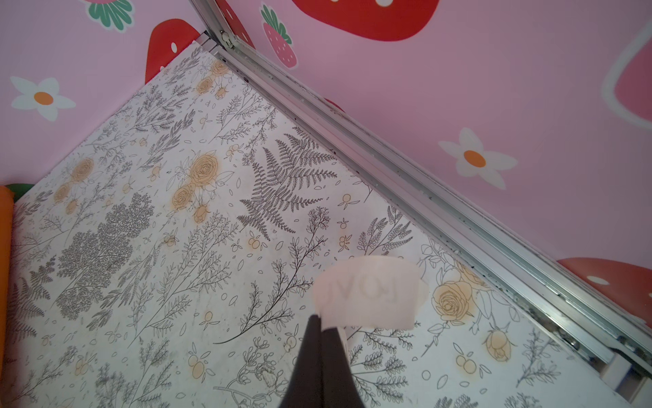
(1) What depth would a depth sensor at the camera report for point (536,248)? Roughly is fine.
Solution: 22 cm
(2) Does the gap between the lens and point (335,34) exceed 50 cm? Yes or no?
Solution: no
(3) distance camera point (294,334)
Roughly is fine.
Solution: 20 cm
